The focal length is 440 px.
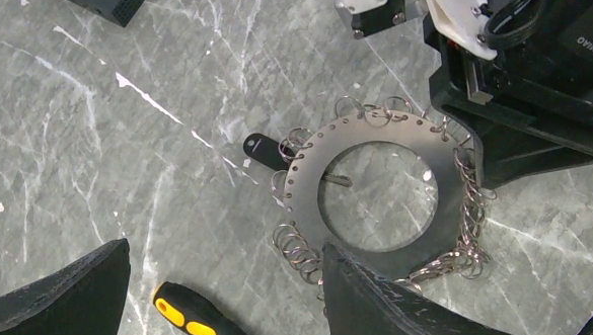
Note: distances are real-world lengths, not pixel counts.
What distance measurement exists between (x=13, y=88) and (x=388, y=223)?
16.29 inches

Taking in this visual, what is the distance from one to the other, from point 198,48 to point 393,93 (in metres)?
0.187

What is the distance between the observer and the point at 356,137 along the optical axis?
0.358 metres

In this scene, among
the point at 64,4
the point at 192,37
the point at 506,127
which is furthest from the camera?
the point at 64,4

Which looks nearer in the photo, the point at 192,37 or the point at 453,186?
the point at 453,186

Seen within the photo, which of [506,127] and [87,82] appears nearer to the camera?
[506,127]

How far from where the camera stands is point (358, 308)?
0.340 ft

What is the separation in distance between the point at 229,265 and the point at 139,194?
109 mm

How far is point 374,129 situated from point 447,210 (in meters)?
0.082

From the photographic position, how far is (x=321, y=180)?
35.4 cm

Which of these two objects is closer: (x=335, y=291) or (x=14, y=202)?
(x=335, y=291)

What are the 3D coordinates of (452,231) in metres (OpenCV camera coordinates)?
(0.110, 0.046, 0.324)

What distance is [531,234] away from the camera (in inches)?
12.44

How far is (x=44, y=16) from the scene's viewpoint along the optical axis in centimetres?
47.5

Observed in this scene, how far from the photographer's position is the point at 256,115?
384mm

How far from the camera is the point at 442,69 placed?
230mm

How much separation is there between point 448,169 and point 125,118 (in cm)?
28.8

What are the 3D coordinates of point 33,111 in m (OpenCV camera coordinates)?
(-0.275, -0.059, 0.433)

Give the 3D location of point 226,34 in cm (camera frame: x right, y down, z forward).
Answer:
(-6.7, -12.5, 41.8)

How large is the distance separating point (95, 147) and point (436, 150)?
303 millimetres

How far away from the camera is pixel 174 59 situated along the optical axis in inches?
16.56

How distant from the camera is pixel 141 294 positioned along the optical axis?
34.7cm

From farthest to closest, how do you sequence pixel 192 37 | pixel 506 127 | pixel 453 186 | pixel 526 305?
pixel 192 37 > pixel 453 186 > pixel 526 305 > pixel 506 127
